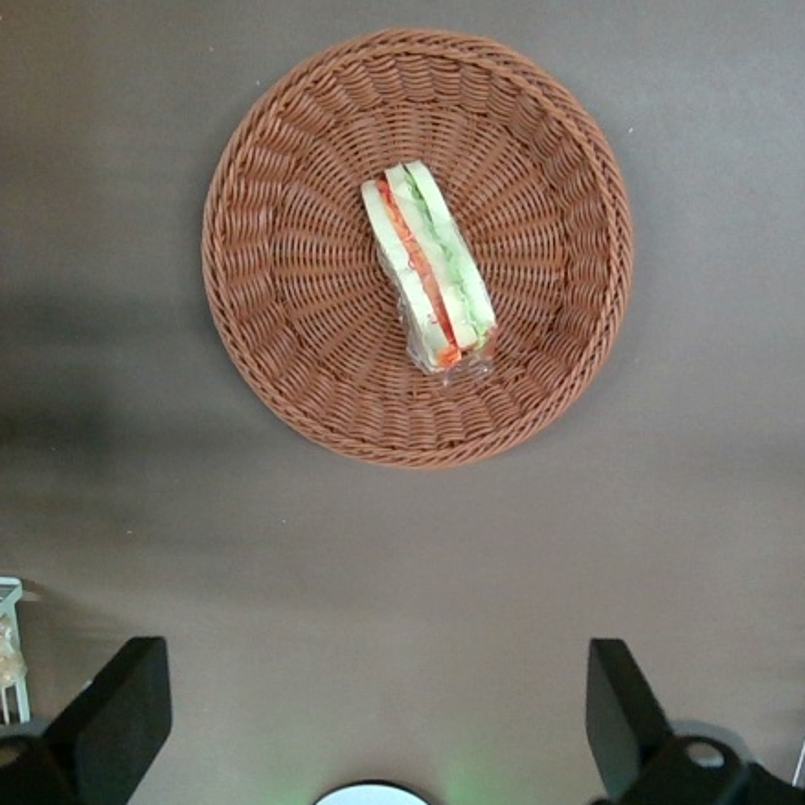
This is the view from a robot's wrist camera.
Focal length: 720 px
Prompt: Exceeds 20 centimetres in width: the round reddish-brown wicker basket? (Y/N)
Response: Y

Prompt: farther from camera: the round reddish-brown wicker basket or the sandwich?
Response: round reddish-brown wicker basket

